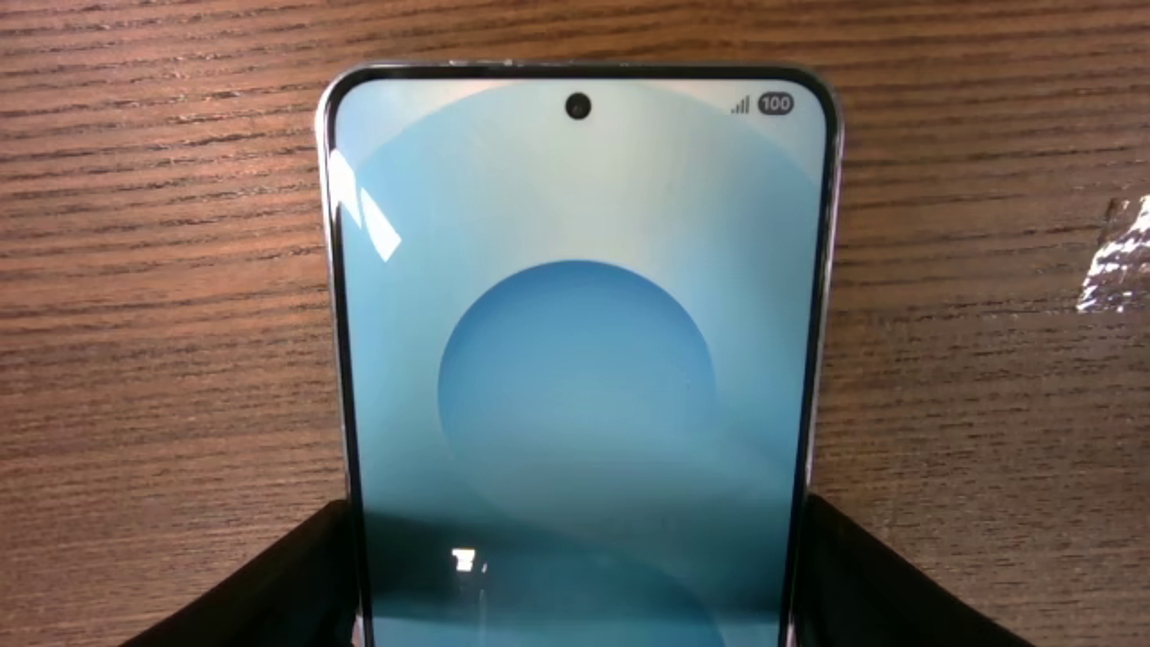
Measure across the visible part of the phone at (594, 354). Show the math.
Actual span ≈ 7.2 cm
Edges: (338, 354), (818, 354)
Span in pixels = 818 − 338 = 480 px
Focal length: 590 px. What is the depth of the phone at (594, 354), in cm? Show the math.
Depth = focal length × actual span ÷ span in pixels = 590 × 7.2 ÷ 480 = 8.8 cm
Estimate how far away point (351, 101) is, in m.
0.082
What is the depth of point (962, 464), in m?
0.097
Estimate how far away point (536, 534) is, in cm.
9.1
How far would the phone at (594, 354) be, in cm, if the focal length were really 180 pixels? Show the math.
Depth = focal length × actual span ÷ span in pixels = 180 × 7.2 ÷ 480 = 2.7 cm
